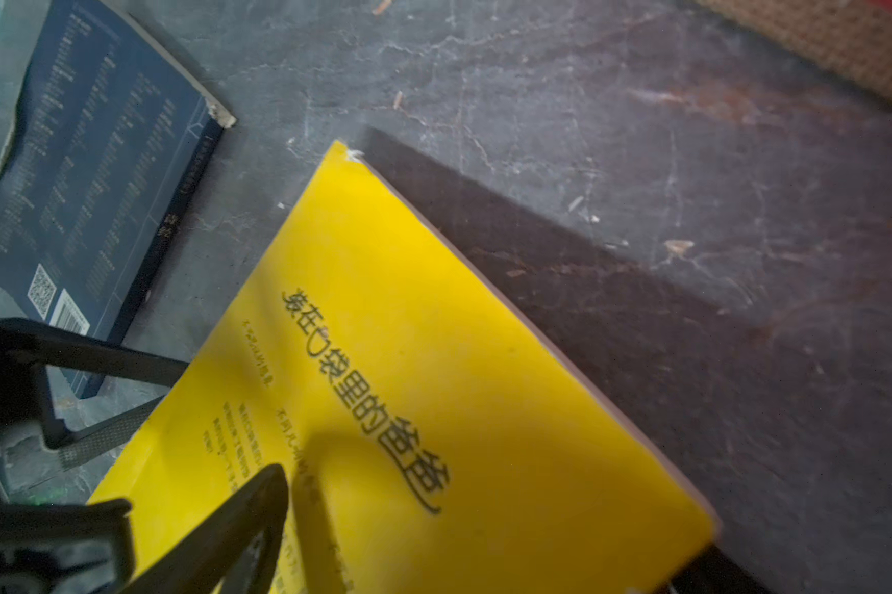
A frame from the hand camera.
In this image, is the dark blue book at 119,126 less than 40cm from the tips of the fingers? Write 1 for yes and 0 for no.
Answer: 1
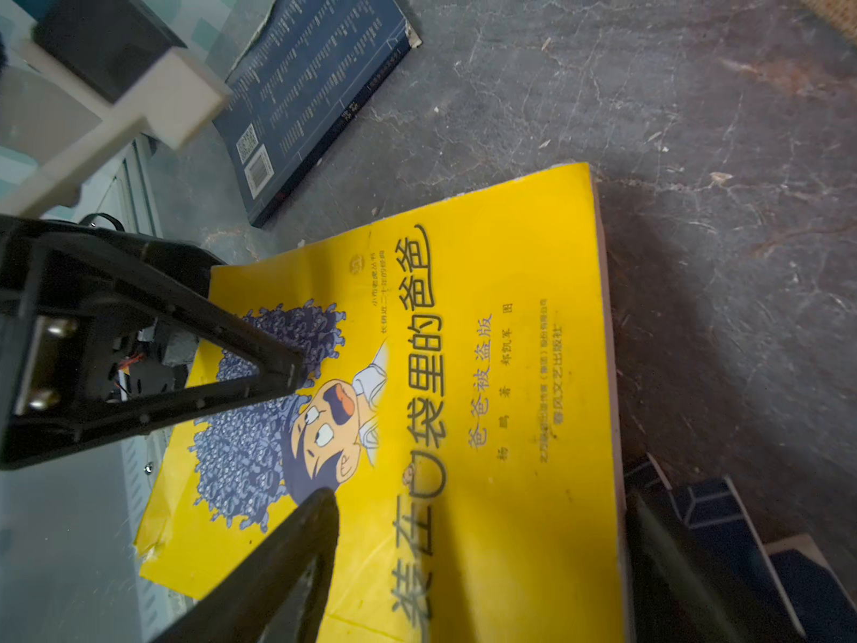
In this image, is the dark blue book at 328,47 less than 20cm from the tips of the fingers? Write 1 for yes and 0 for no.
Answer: 0
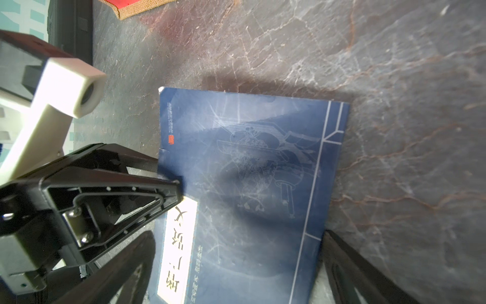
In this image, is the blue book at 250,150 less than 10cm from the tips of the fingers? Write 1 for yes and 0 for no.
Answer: 1
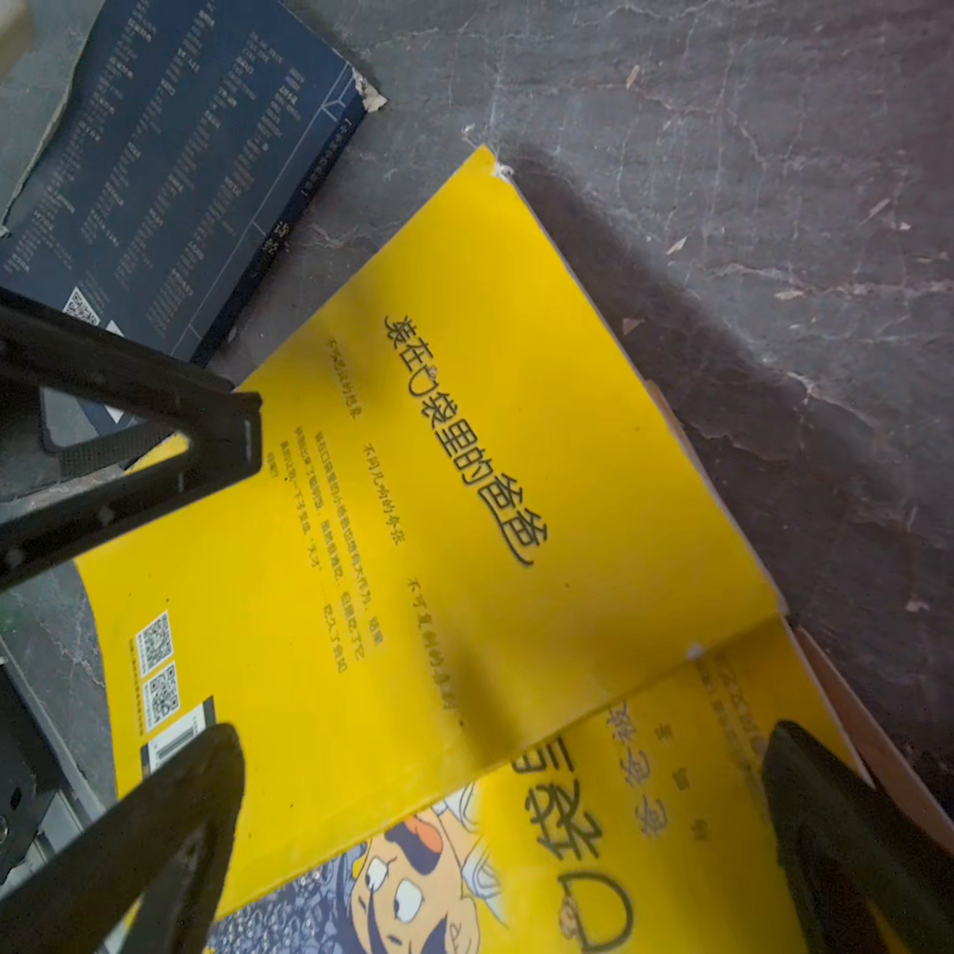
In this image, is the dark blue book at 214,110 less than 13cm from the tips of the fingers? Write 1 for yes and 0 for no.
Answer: 0
